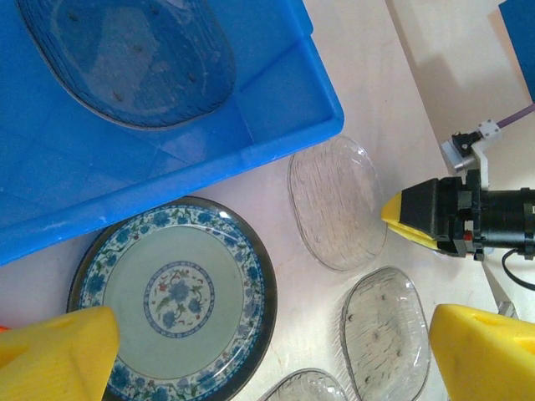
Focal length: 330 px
**Question:** Moving the bright blue rectangular plastic bin @ x=78, y=173 toward the blue-white plate @ x=182, y=273: is that a move to the left or to the right in this view?
A: right
B: left
**Answer:** A: right

**Question:** quick one: in the image, would the bright blue rectangular plastic bin @ x=78, y=173 go down or up to get to the blue-white plate @ x=182, y=273?
A: down
B: up
**Answer:** A: down

